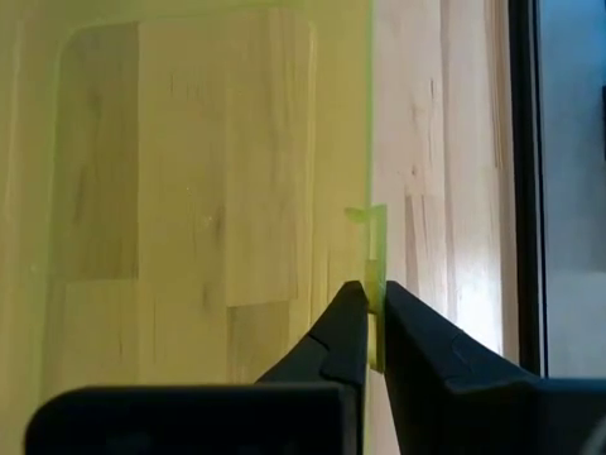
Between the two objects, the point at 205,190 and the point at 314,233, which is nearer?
the point at 205,190

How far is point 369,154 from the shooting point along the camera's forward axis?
0.285 metres

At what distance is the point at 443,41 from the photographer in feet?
1.085

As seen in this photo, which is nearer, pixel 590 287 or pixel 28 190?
pixel 28 190

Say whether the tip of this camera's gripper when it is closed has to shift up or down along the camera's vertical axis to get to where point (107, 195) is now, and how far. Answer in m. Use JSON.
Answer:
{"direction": "up", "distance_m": 0.034}

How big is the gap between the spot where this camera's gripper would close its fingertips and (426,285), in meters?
0.216

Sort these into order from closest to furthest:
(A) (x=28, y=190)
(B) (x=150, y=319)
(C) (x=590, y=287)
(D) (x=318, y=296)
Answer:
(A) (x=28, y=190) → (B) (x=150, y=319) → (D) (x=318, y=296) → (C) (x=590, y=287)

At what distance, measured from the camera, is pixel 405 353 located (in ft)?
0.240

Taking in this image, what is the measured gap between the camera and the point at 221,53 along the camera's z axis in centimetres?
23.4

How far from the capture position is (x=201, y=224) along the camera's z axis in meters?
0.225

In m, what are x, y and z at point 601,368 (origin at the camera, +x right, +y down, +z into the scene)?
(1.824, 0.861, 2.350)

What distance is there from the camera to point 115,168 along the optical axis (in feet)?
0.673

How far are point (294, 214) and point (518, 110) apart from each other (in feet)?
0.877

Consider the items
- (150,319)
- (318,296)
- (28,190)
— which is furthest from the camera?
(318,296)

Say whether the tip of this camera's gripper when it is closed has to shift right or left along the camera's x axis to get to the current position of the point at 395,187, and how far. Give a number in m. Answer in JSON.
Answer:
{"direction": "right", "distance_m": 0.049}

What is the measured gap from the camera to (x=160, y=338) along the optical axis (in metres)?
0.212

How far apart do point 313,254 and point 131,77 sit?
0.138 meters

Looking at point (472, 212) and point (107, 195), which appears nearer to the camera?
point (107, 195)

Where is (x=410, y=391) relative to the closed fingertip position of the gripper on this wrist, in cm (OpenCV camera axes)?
(0.0, 1.0, -3.6)

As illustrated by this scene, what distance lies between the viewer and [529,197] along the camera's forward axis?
0.375 meters

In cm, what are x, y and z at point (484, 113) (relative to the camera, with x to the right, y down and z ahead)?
(16.2, -10.2, 35.4)

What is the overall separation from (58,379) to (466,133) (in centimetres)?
32.6

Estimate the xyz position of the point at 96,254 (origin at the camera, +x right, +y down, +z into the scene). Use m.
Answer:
(-0.096, 0.013, 0.199)

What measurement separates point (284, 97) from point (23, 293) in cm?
16.8

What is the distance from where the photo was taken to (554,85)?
2269 mm

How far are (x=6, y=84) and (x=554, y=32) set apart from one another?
9.427 feet

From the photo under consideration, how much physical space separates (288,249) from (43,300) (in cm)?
12.4
